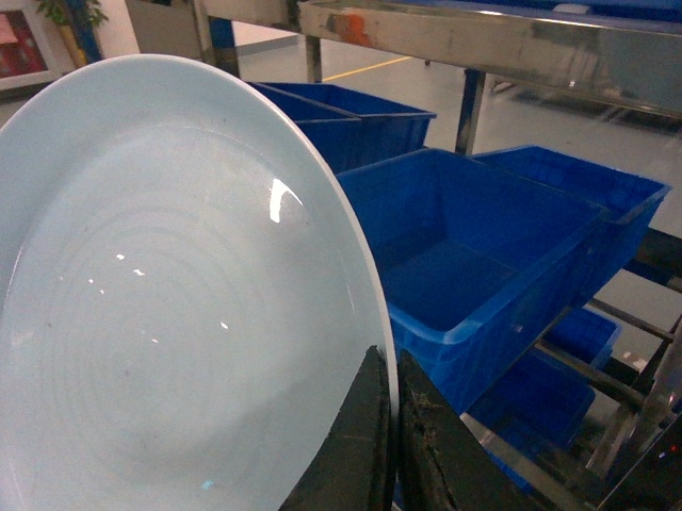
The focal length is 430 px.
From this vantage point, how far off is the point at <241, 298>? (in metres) 0.122
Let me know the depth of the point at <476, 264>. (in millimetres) 775
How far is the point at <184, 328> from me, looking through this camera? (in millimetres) 128
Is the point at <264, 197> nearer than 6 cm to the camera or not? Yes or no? No
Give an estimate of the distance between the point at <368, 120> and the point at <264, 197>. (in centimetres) 98.5
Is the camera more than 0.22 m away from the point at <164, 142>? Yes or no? No
